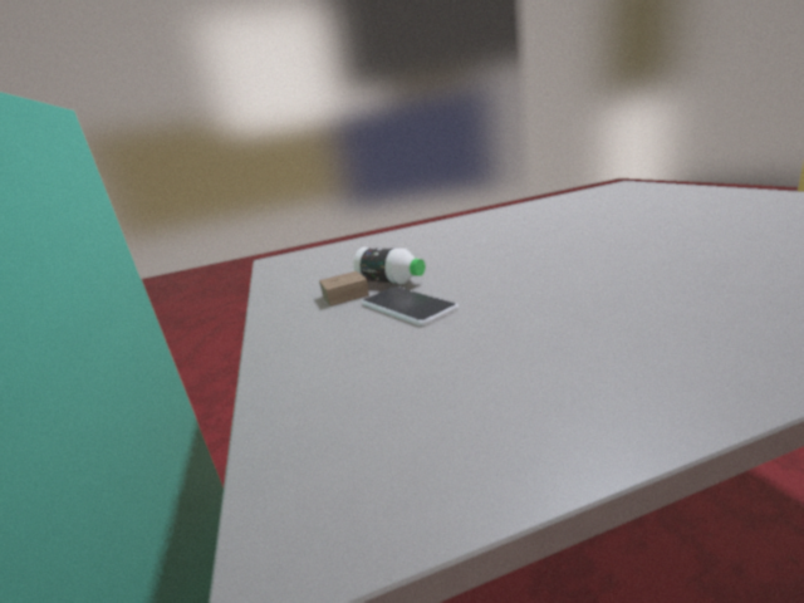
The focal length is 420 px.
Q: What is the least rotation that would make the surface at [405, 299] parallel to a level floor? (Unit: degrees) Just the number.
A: 0
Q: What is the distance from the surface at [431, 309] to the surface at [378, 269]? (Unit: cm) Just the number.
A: 17.0
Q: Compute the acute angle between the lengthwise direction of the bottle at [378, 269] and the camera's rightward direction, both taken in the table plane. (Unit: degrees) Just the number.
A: 37
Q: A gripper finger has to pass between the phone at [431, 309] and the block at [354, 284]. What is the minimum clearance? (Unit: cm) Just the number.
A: 2.0
